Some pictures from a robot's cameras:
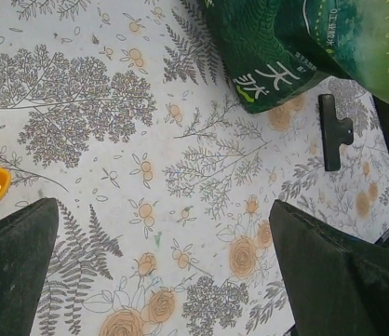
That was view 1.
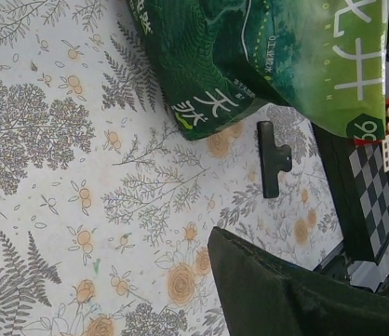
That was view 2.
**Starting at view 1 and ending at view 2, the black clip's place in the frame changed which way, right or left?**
left

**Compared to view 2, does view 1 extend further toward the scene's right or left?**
left

